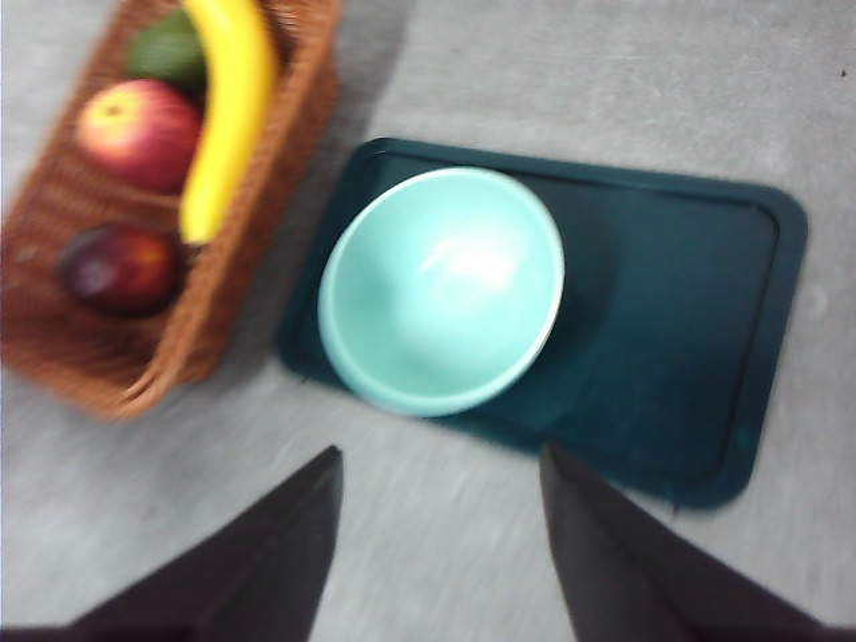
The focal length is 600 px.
**Question:** gripper axis vs the bowl near (443, 288): inside 1.5 cm? Answer yes or no.
**Answer:** no

**Question:** left or right for the plum near (121, 268)
**Answer:** left

**Question:** Looking at this photo, what's the depth of the bowl near (443, 288)?
**Answer:** 34.3 cm

**Question:** Tell me the sideways offset of the basket near (201, 329) relative to the end effector.
**Answer:** left: 13.2 cm

**Question:** How far ahead of the fingertips, along the approach axis, is the basket near (201, 329)?
**Answer:** 20.6 cm

